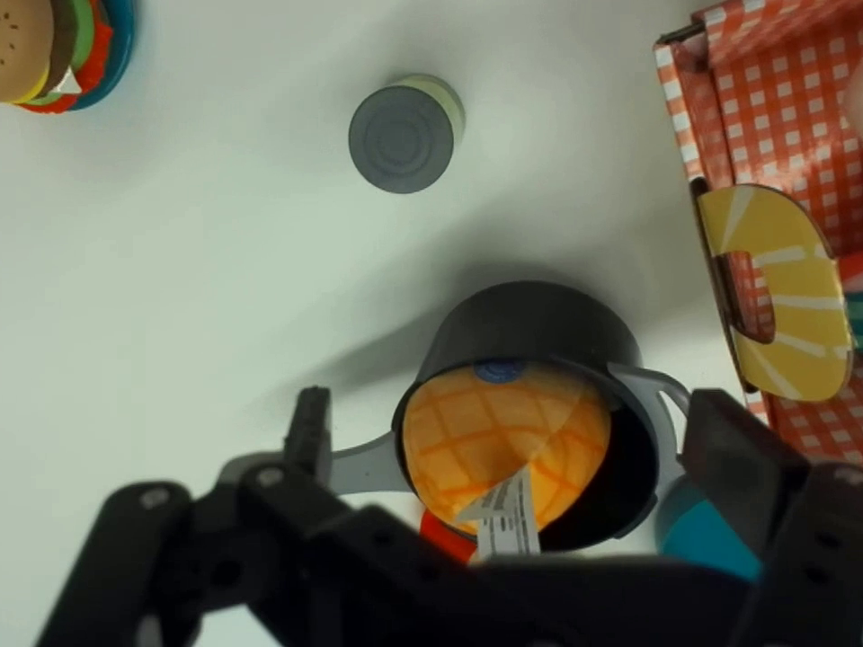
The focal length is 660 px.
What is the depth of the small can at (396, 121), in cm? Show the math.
Real size ≈ 4.2 cm
Edge pixels: (370, 95), (445, 170)
Size in pixels = √((445 − 370)² + (170 − 95)²) = 106 px
Depth = focal length × real size ÷ size in pixels = 660 × 4.2 ÷ 106 = 26.2 cm
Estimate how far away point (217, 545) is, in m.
0.111
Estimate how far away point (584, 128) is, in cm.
31.2
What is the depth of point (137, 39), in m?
0.333
